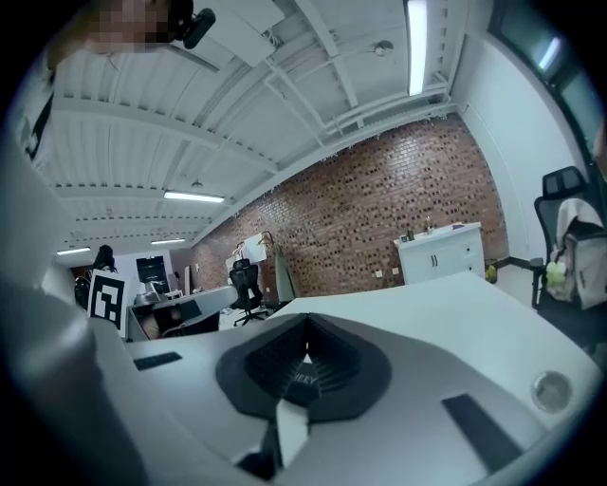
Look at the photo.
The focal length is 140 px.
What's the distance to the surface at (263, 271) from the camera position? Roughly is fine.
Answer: 10 feet or so.
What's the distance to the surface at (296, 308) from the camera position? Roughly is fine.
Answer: 2 feet or so.
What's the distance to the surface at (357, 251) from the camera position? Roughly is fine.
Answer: 7 feet or so.
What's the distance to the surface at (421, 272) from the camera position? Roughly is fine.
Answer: 4 feet or so.
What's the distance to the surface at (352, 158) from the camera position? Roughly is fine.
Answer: 7 feet or so.
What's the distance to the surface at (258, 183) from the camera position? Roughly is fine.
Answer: 10 feet or so.
